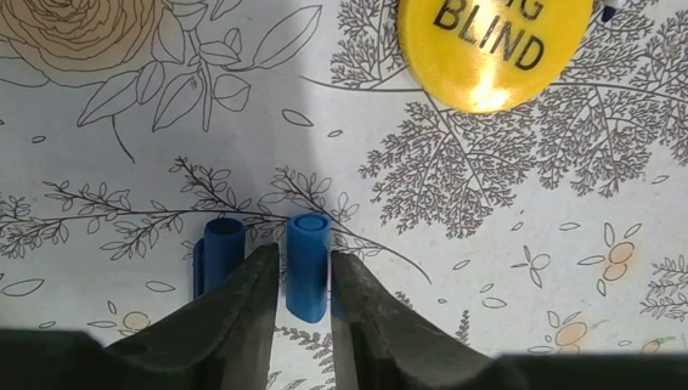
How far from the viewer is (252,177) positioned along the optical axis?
0.454 ft

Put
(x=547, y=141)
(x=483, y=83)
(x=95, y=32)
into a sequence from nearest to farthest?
(x=95, y=32), (x=483, y=83), (x=547, y=141)

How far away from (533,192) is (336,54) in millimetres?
78

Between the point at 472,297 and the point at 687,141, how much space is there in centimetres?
8.4

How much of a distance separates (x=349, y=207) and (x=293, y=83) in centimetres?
4.0

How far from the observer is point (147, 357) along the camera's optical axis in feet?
0.23

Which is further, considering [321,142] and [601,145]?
[601,145]

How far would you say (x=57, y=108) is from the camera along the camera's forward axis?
0.12 meters

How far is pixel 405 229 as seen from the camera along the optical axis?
0.523ft

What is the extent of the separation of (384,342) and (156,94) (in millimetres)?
80

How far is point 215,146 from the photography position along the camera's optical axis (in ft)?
0.43

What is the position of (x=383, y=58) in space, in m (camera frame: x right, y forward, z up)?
(0.010, 0.133, 0.034)

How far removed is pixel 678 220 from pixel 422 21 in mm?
126

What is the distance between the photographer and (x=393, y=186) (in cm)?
15.1

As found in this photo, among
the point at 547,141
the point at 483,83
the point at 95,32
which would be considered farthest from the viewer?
the point at 547,141

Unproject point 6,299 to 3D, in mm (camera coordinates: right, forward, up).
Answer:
(-92, 136, -29)

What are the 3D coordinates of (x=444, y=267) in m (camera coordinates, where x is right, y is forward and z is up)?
(0.032, 0.170, -0.023)

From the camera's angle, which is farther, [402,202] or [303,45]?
[402,202]

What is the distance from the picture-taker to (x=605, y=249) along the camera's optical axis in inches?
7.29

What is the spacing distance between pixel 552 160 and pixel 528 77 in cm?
3.3

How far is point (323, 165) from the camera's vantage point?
0.14 meters

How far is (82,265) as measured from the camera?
5.39 inches

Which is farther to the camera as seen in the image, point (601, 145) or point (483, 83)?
point (601, 145)
